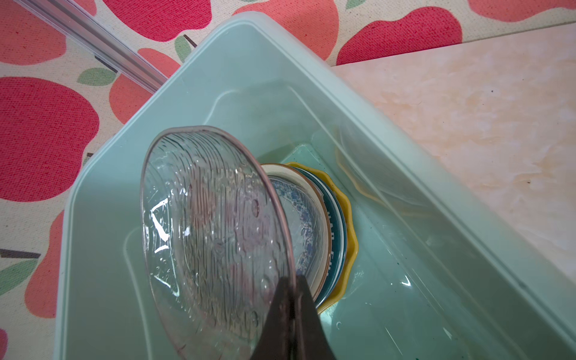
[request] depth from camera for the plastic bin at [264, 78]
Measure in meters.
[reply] The plastic bin at [264, 78] sits about 0.201 m away.
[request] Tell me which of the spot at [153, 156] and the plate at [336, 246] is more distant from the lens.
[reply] That would be the plate at [336, 246].
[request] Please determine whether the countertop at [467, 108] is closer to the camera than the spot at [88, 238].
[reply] No
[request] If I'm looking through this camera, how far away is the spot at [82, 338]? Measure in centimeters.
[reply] Close to 14.9 cm.
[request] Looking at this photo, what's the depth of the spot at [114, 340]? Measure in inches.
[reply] Somewhere near 6.3 in.
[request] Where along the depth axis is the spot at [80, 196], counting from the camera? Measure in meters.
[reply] It's roughly 0.198 m from the lens.
